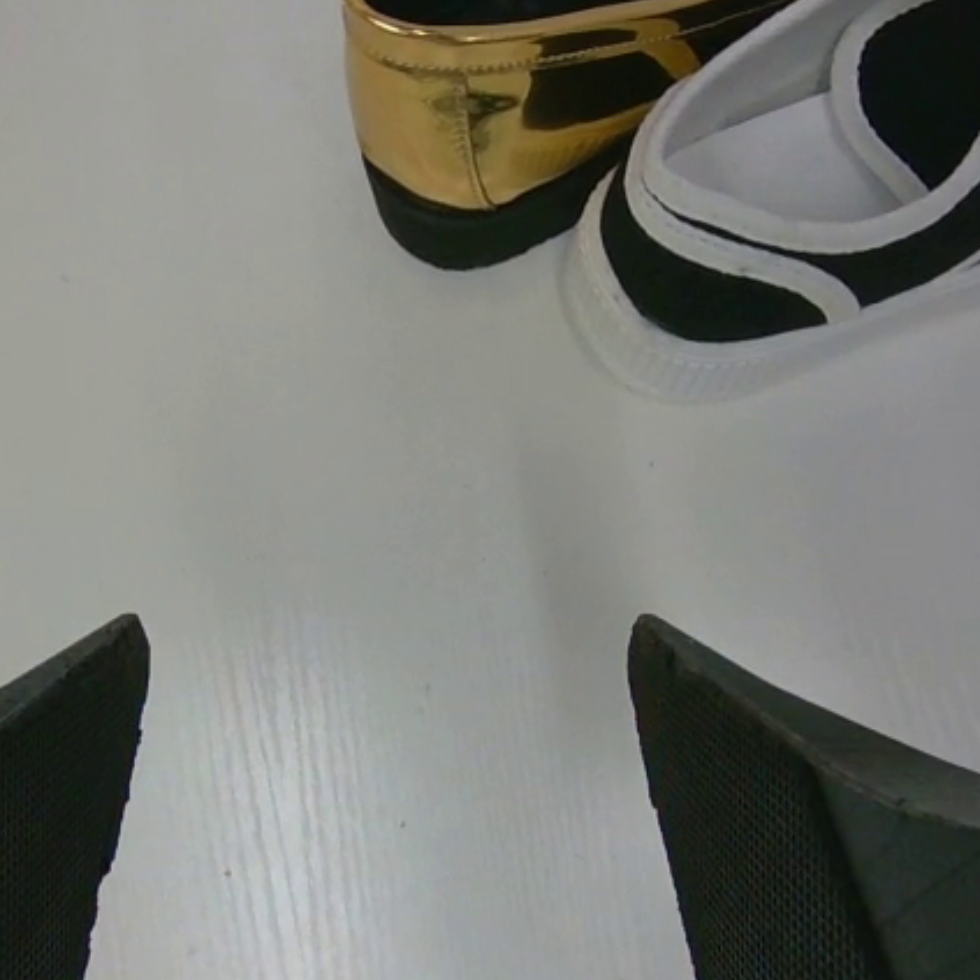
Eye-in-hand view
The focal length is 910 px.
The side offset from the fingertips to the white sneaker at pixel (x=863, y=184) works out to 13 cm to the right.
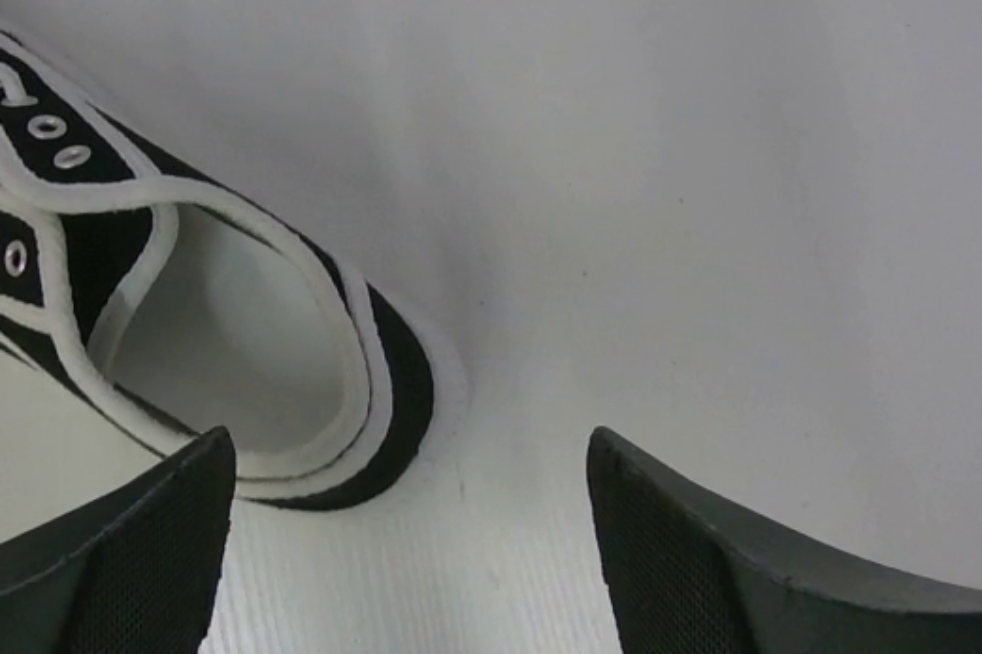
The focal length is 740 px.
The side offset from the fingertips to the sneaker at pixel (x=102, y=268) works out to 7 cm to the left.
